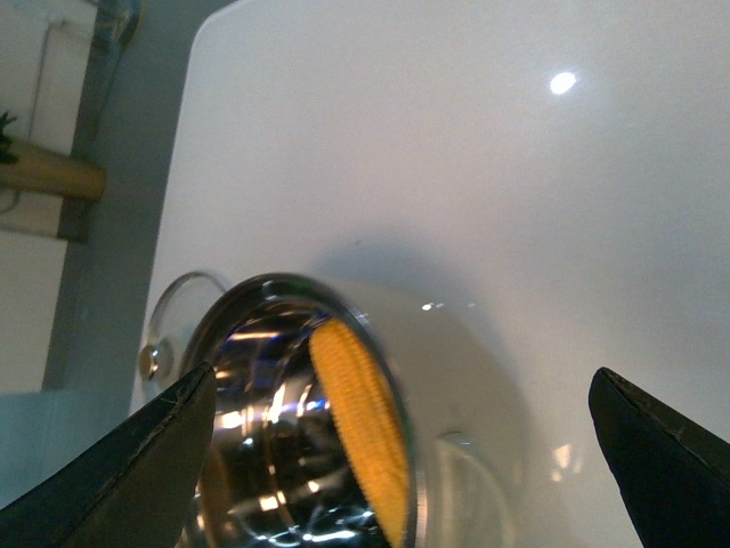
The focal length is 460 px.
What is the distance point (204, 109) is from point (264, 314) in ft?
1.515

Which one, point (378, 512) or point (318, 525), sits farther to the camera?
point (318, 525)

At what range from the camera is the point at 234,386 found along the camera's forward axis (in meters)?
0.379

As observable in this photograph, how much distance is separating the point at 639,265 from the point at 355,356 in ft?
0.654

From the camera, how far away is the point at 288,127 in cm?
54.3

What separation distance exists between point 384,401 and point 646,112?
267 millimetres

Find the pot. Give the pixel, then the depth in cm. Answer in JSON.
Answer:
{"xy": [410, 481], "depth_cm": 22.5}

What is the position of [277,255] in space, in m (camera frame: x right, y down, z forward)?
(-0.100, -0.028, 0.519)

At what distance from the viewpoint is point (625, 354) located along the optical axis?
0.297 metres

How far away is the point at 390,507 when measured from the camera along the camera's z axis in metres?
0.267

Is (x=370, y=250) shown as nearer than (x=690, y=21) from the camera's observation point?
No

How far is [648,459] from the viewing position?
0.271ft

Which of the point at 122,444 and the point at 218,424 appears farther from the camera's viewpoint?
the point at 218,424

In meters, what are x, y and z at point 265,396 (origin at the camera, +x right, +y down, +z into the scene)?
(-0.087, 0.102, 0.394)

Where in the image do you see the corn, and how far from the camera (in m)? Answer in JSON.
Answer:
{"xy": [359, 438], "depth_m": 0.297}

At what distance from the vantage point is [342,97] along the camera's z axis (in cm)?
49.6

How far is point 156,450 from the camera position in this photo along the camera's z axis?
0.076 metres

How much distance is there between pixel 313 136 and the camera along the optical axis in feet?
1.688

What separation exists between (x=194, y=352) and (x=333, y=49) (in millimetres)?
370
